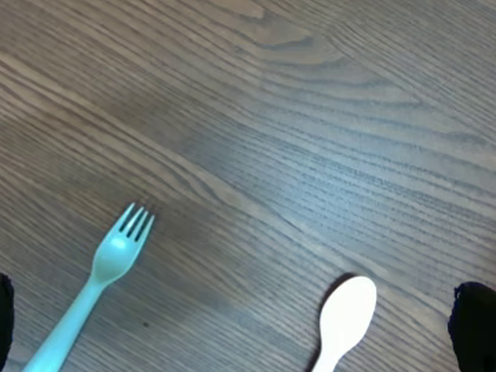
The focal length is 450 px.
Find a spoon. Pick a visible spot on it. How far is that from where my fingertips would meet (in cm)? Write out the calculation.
Where the fingertips would meet: pixel (230, 297), depth ~ 9.5 cm
Spoon: pixel (349, 307), depth ~ 30.5 cm
Ahead = object depth - fingertip depth = 30.5 - 9.5 = 21.0 cm
Right of the fingertips ~ 7.9 cm
Down from the fingertips ~ 8.1 cm
Straight-line distance = sqrt(ahead**2 + right**2 + down**2) = sqrt(21.0**2 + 7.9**2 + 8.1**2) = 23.9 cm
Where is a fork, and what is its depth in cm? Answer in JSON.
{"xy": [121, 243], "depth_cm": 29.7}
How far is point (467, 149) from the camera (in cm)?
32.5
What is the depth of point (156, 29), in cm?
32.0
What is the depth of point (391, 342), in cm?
30.9
